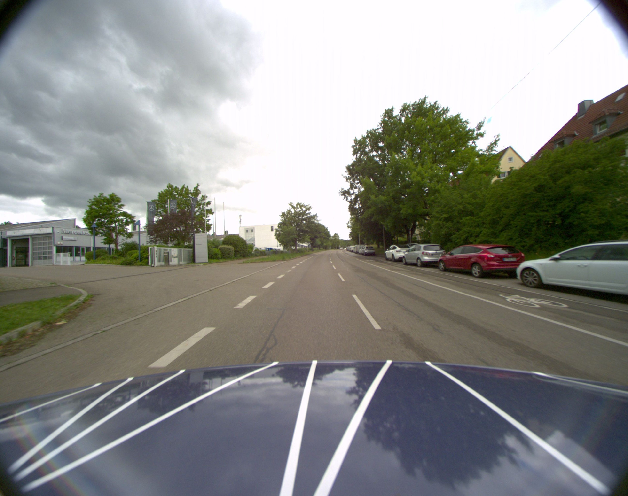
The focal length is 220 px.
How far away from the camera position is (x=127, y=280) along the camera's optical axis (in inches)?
480

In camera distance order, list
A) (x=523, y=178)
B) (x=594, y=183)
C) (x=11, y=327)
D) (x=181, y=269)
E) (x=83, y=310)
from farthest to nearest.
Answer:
1. (x=181, y=269)
2. (x=523, y=178)
3. (x=594, y=183)
4. (x=83, y=310)
5. (x=11, y=327)

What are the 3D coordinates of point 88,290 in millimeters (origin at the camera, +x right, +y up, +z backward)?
(-9787, -1702, -9519)

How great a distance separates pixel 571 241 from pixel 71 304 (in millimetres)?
19563

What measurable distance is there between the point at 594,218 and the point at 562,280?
15.9ft

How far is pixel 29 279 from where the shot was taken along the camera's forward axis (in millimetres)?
11815

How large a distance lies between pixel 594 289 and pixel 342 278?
7.99 metres

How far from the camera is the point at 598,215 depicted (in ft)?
28.4

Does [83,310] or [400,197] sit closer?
[83,310]

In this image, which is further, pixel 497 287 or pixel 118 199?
pixel 118 199

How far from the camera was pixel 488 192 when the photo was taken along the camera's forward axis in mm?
14763

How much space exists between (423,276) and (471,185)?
11.8m

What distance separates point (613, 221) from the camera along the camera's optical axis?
8.86 metres

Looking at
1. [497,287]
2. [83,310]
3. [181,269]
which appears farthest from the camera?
[181,269]

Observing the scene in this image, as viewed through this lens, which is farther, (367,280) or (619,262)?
(367,280)

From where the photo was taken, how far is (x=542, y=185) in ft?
33.3

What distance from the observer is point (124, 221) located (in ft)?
85.6

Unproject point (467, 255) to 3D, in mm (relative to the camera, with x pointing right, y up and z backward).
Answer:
(7119, -252, -10314)

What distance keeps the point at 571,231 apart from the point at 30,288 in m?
23.4

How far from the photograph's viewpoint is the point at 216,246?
30.3 metres

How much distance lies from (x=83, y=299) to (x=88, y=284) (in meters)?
4.88

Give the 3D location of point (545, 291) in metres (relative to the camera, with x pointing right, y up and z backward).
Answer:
(7.37, -1.30, -7.06)

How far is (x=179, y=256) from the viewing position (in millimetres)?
20906
